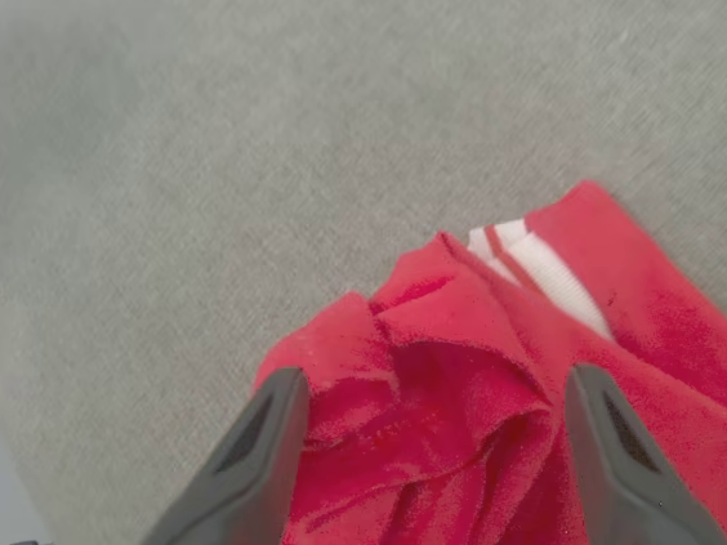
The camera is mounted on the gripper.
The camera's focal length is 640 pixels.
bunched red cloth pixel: [423, 429]
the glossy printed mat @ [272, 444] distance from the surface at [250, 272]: No glossy printed mat in this image
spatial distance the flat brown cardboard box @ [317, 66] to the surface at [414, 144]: Not in frame
